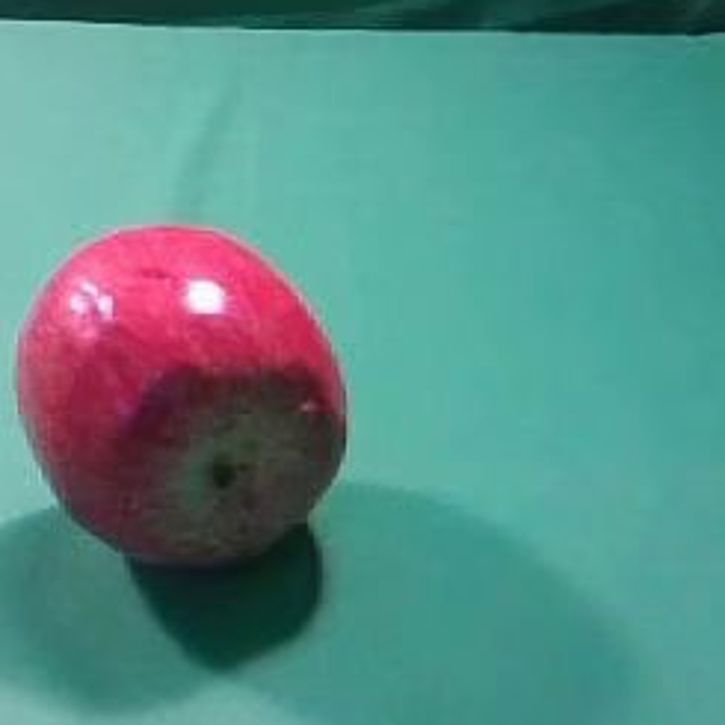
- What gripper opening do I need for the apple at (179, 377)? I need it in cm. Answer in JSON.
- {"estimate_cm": 7.2}
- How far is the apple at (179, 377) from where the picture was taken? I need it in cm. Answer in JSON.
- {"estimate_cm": 32.0}
